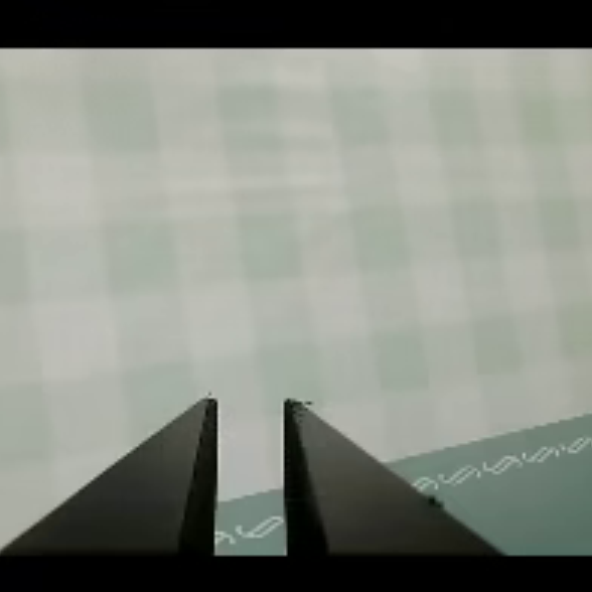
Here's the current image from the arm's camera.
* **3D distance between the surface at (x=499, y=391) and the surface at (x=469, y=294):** 66mm
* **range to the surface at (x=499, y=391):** 479mm
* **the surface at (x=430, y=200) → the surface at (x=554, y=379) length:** 150mm
